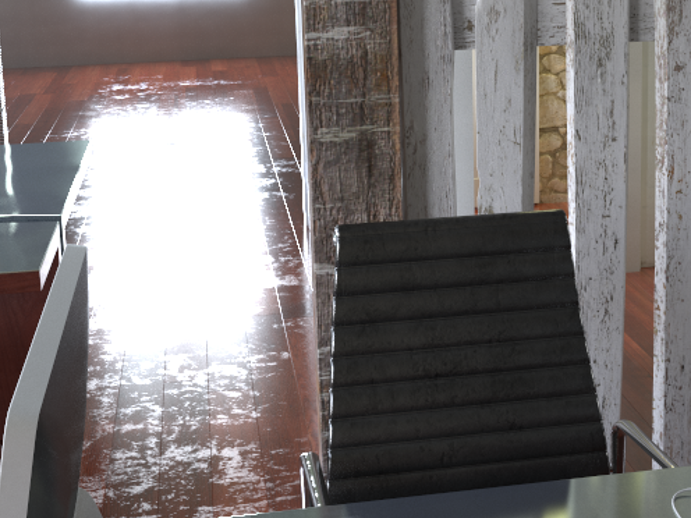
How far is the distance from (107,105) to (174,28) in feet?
8.28

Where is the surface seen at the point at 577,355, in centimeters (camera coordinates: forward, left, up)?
(221, -41, -17)

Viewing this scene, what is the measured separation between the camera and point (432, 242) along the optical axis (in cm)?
216

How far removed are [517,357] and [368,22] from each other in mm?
688

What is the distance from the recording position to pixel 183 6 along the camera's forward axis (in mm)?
11822

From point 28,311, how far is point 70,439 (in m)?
2.66

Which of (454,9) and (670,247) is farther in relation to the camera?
(670,247)

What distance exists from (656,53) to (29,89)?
8692 millimetres

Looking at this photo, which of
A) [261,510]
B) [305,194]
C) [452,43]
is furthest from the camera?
[305,194]

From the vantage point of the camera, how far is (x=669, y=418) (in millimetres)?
2700

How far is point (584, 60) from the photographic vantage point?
2448 mm

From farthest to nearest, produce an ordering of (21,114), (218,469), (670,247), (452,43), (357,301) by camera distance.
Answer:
(21,114), (218,469), (670,247), (452,43), (357,301)

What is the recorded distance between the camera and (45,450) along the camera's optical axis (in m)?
1.00

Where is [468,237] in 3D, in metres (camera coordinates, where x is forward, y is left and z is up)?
(2.17, -0.22, 0.04)

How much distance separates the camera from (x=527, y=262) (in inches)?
86.1

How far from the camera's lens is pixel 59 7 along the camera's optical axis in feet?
38.3

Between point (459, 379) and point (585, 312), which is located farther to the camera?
point (585, 312)

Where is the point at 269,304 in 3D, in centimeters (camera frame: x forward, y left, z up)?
(493, 30, -17)

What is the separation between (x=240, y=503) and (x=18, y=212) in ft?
3.72

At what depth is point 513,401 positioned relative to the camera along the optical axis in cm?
220

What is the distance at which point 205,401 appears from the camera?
13.3 ft

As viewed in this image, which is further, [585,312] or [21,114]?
[21,114]

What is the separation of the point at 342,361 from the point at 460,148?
2.50ft
